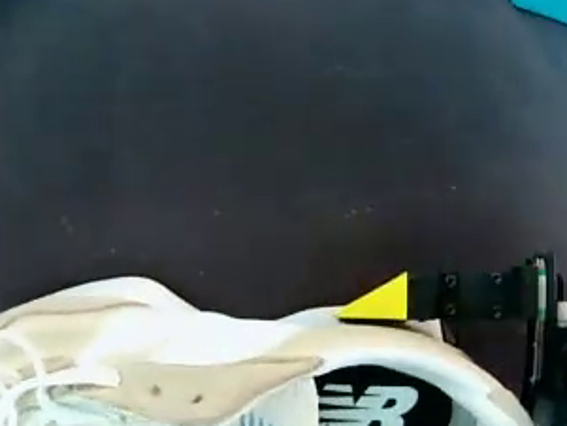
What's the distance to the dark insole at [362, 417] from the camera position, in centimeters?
16.0 cm
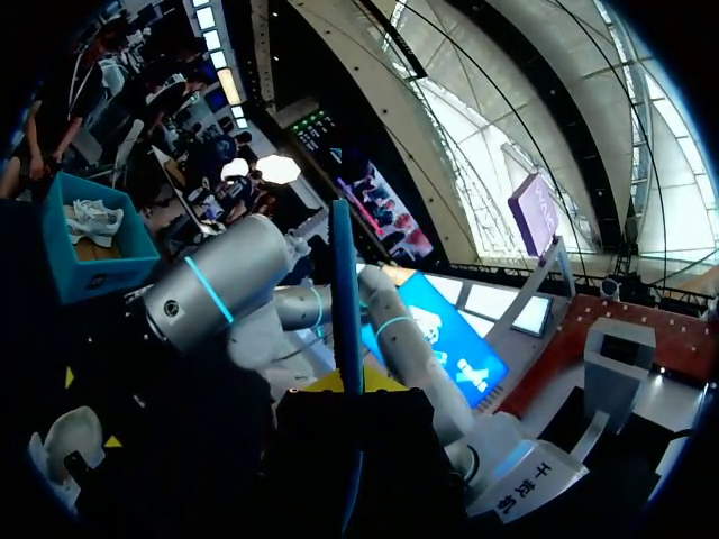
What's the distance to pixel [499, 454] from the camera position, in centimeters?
33.6 cm
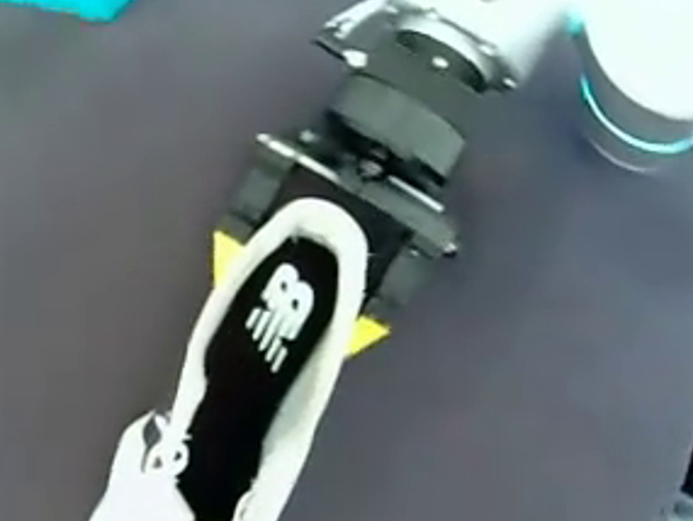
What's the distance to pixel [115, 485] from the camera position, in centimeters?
27.4 cm
